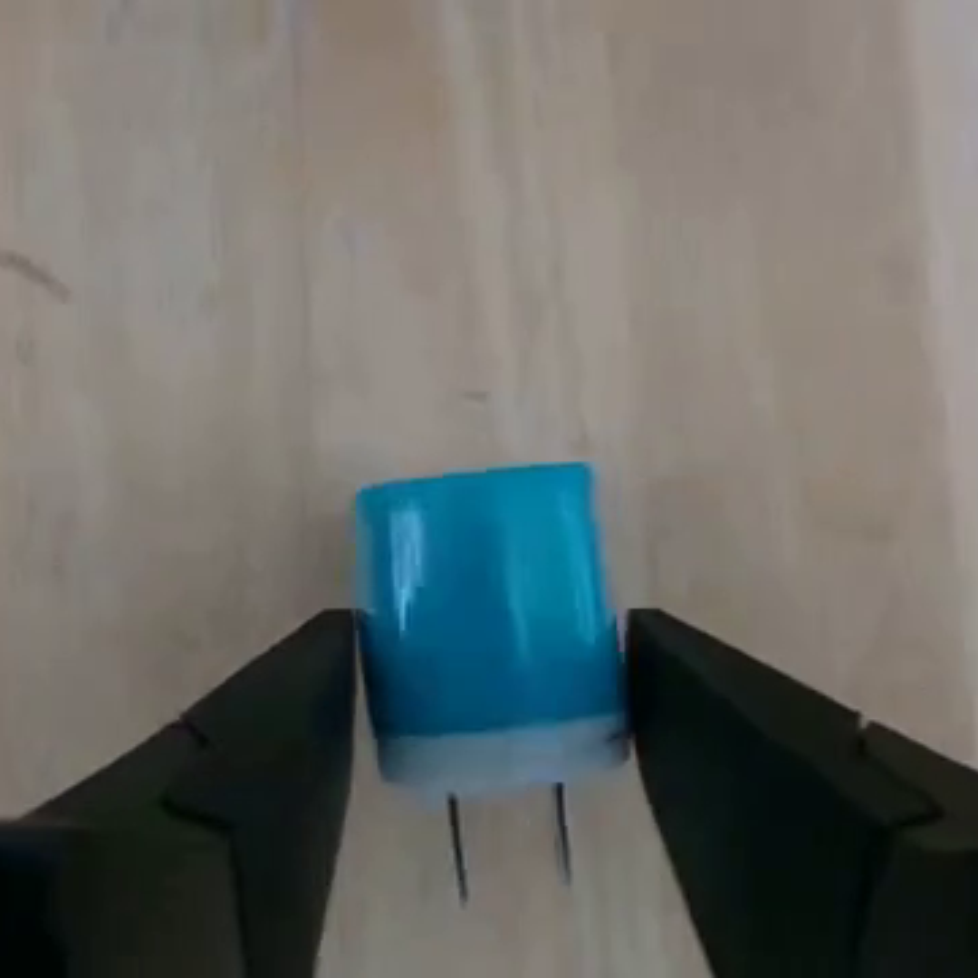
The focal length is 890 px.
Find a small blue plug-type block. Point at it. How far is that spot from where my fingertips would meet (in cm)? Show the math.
Where the fingertips would meet: at (493, 643), depth ≈ 10.9 cm
Small blue plug-type block: at (476, 623), depth ≈ 9.4 cm
Forward = object depth - fingertip depth = 9.4 - 10.9 = -1.5 cm
Right of the fingertips ≈ -0.3 cm
Down from the fingertips ≈ -0.5 cm
Straight-line distance = √(forward² + right² + down²) = √((-1.5)² + (-0.3)² + (-0.5)²) = 1.6 cm
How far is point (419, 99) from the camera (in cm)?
12.5
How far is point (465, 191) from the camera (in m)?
0.12
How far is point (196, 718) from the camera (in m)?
0.07
